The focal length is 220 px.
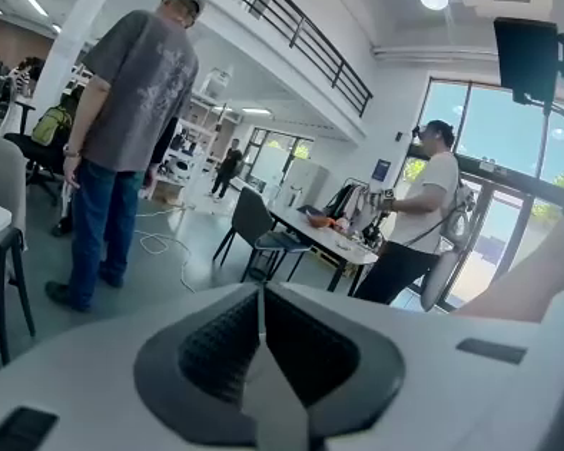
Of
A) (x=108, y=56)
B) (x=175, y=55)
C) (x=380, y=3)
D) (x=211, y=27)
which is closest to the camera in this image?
(x=108, y=56)

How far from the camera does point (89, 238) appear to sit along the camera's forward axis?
773 millimetres

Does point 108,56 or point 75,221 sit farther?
point 75,221

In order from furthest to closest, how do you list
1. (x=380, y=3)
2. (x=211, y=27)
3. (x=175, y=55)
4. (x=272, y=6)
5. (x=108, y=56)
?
(x=380, y=3) → (x=272, y=6) → (x=211, y=27) → (x=175, y=55) → (x=108, y=56)

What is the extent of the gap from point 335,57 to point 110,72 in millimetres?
4121

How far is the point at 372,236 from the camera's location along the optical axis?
3.91 m

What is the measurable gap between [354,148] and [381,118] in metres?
0.88

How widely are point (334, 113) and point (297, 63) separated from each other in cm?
133.0

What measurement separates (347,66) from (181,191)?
3.85 metres

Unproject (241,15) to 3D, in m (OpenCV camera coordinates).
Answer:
(-0.445, -2.507, 1.778)

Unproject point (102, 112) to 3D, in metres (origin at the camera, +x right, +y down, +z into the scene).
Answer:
(-0.729, -0.423, 0.612)

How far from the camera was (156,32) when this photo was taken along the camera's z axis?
0.55 metres

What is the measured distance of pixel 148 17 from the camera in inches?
19.70

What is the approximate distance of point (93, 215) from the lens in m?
0.76

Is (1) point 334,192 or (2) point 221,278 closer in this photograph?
(2) point 221,278

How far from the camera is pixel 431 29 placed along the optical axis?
9.573 ft

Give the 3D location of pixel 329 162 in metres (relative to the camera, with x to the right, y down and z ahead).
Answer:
(1.137, -1.427, 4.817)

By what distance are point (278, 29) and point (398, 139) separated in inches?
118.47

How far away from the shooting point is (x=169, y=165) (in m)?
2.58

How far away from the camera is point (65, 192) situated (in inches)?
54.13

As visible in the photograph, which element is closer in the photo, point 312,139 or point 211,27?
point 211,27

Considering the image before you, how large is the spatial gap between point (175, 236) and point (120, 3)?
3.10 metres

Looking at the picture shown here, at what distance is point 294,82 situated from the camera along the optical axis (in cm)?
284.6
